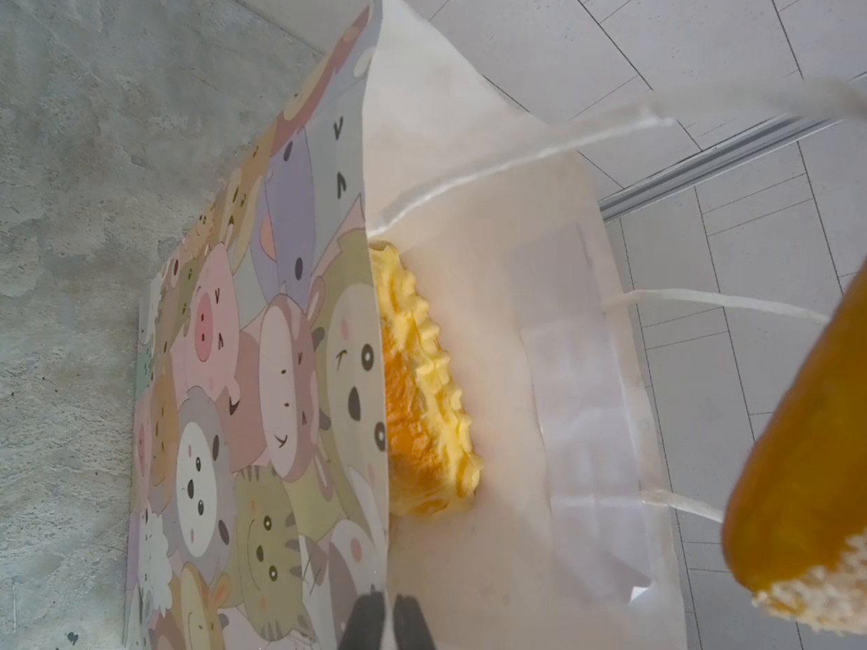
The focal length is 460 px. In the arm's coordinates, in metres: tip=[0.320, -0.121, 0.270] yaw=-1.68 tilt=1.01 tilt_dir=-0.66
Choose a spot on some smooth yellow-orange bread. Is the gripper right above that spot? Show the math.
Smooth yellow-orange bread: pixel (432, 458)
Spot straight below the gripper: (102, 556)
Offset right in the image ≈ 0.099 m
Offset up in the image ≈ 0.043 m
Image right, in the arm's axes = (cos(yaw), sin(yaw)) = (cos(-1.68), sin(-1.68)) = (-0.109, -0.994)
Image up, in the arm's axes = (-sin(yaw), cos(yaw)) = (0.994, -0.109)
Move = offset right × image right + offset up × image up = 0.099 × (-0.109, -0.994) + 0.043 × (0.994, -0.109) = (0.032, -0.103) m
Goal = tip + move = (0.320, -0.121) + (0.032, -0.103) = (0.352, -0.224) m
Distance to move = √(0.032² + (-0.103)²) = 0.108 m
Lined up (within 0.02 m)? 0.108 ≥ 0.02, so no
